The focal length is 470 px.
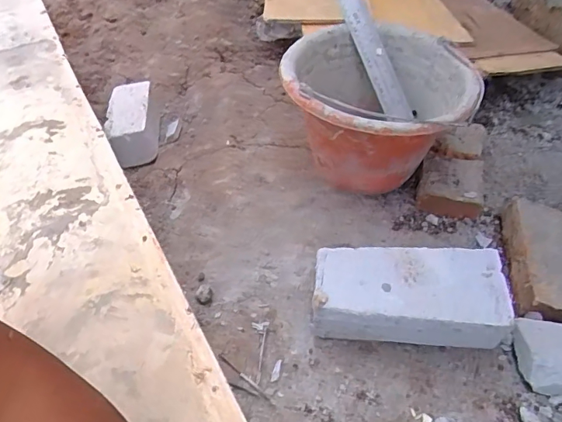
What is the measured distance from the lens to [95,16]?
1.372m

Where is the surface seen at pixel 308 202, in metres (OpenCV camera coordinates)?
(0.039, -0.012, 0.668)

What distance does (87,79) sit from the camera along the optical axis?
1.085 meters

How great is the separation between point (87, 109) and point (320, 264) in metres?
0.538

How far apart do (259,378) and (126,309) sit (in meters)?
0.160

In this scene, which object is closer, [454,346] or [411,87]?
[454,346]

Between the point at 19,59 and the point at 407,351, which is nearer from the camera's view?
the point at 407,351

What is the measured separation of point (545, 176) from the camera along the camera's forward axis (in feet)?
2.355

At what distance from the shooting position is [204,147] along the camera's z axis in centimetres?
83.2

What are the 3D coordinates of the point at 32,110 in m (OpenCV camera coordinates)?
(-0.432, -0.175, 0.817)

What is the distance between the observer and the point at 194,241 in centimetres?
67.1

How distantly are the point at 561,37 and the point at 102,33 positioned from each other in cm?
109.7

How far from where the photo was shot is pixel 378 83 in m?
0.683

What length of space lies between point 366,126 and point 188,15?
92.5cm

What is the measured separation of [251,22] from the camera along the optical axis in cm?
122.8

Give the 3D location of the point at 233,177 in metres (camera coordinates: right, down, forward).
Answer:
(-0.074, -0.052, 0.723)

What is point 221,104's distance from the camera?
3.068 ft

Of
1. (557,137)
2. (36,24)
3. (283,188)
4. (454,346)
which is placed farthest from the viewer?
(36,24)

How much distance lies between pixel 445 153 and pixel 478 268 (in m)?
0.245

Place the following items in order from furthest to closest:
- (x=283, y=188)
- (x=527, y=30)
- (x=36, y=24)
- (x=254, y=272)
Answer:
(x=36, y=24), (x=527, y=30), (x=283, y=188), (x=254, y=272)

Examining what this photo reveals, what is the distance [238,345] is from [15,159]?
0.447m

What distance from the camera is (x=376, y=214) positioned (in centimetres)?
65.6

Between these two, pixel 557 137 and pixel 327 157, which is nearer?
pixel 327 157
